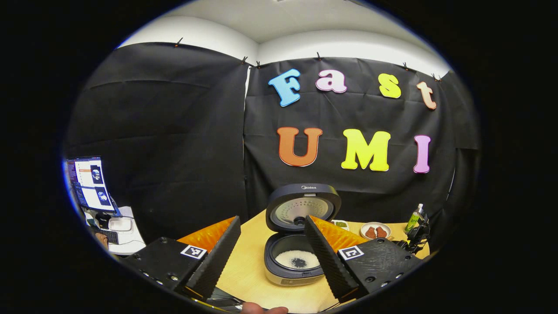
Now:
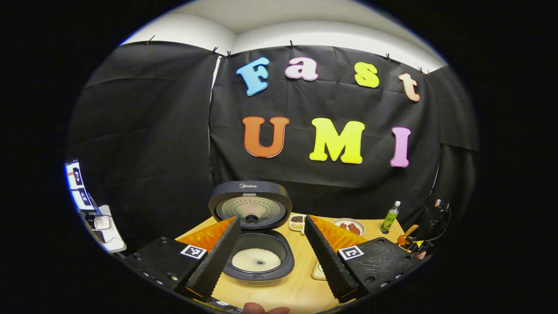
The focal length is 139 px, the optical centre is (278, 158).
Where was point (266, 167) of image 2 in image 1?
[299, 176]
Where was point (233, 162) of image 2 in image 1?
[267, 169]
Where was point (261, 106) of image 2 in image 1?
[294, 117]
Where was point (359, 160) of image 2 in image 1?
[386, 168]
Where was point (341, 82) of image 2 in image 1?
[368, 93]
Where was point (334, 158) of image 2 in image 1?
[363, 166]
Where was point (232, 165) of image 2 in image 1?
[266, 173]
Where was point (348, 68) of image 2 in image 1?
[373, 79]
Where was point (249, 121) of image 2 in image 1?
[284, 132]
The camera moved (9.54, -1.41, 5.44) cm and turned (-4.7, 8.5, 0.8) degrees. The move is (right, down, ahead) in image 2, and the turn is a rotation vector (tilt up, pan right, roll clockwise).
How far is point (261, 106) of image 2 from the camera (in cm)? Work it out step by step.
Same point in image 1: (294, 117)
Lens distortion: too large to triangulate
Depth: about 91.9 cm
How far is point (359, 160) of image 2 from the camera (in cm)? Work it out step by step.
Same point in image 1: (386, 168)
Lens distortion: too large to triangulate
Depth: about 78.0 cm
